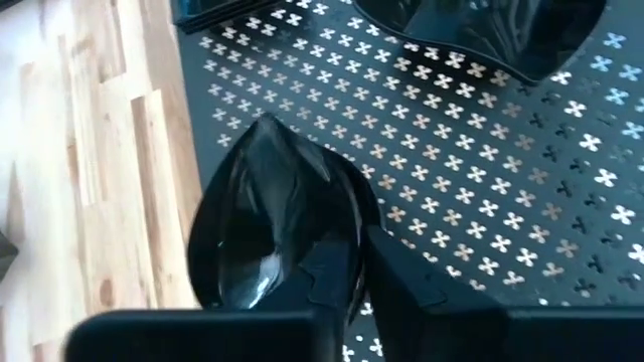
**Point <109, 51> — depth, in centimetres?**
41.9 cm.

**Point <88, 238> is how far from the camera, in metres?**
0.385 m.

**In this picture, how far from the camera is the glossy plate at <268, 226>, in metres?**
0.127 m.

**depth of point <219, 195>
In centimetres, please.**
14.5 cm.

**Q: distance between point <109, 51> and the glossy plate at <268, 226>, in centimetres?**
43.3 cm.

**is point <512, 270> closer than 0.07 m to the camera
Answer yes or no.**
No.

